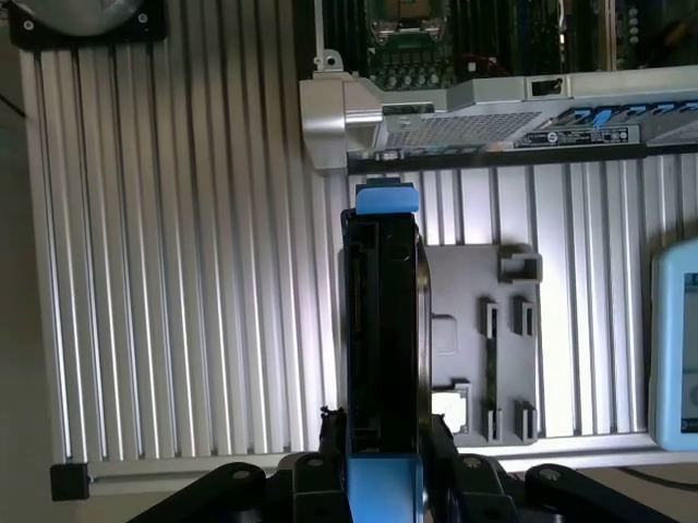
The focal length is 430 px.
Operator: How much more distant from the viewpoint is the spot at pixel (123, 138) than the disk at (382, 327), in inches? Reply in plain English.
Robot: The spot at pixel (123, 138) is farther from the camera than the disk at (382, 327) by 13.2 inches.
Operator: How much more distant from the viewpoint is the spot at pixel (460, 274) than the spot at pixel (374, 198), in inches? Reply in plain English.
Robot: The spot at pixel (460, 274) is farther from the camera than the spot at pixel (374, 198) by 13.0 inches.
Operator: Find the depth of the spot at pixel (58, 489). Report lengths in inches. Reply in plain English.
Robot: Seen from the camera, the spot at pixel (58, 489) lies at a depth of 18.3 inches.
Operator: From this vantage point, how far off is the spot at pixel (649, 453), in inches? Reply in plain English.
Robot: From where the picture was taken, the spot at pixel (649, 453) is about 18.1 inches away.
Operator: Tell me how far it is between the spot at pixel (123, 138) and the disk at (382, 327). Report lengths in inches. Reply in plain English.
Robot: The Euclidean distance from the spot at pixel (123, 138) to the disk at (382, 327) measures 17.5 inches.
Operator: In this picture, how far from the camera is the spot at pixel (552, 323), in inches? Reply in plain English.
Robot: From the lens, the spot at pixel (552, 323) is about 17.9 inches away.
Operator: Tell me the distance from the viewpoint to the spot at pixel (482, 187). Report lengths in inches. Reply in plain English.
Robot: The camera is separated from the spot at pixel (482, 187) by 17.7 inches.
